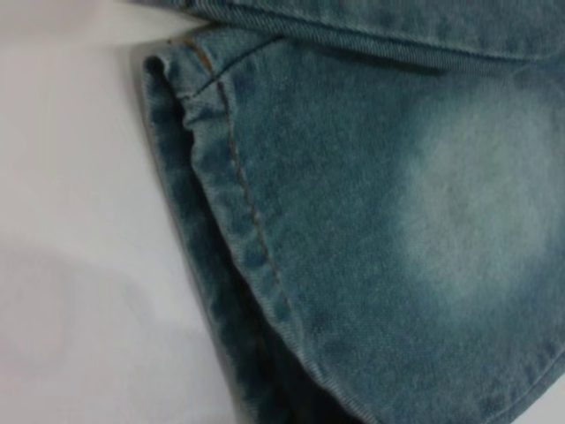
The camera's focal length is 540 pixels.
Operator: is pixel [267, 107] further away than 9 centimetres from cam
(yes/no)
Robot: yes
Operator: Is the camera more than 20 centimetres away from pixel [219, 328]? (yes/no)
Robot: no
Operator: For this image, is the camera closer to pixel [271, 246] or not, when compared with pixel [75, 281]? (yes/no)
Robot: no
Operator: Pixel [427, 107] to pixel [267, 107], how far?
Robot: approximately 9.1 centimetres
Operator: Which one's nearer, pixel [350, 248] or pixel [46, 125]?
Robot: pixel [46, 125]
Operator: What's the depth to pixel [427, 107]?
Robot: approximately 23.7 centimetres
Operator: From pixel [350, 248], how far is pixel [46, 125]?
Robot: approximately 11.2 centimetres
